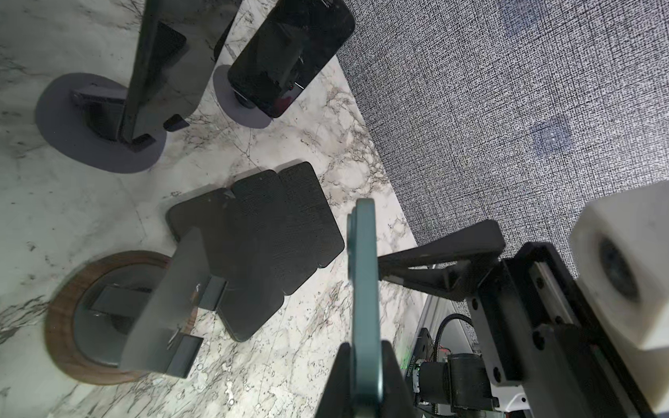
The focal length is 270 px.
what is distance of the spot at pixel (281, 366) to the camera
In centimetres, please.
32 centimetres.
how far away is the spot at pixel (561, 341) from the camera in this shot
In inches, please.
4 inches.
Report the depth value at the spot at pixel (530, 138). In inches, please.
20 inches.
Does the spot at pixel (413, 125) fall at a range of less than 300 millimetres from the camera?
No.
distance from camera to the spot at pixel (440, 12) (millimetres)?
524 millimetres.
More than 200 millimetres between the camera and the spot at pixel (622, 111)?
Yes.
